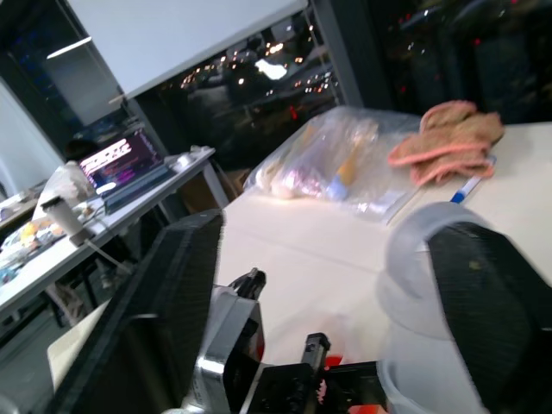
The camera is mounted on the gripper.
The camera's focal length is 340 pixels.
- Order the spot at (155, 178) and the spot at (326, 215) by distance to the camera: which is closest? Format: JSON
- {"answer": "spot at (326, 215)"}
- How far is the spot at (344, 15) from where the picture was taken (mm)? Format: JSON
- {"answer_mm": 1040}
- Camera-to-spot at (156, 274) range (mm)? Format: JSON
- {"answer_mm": 67}
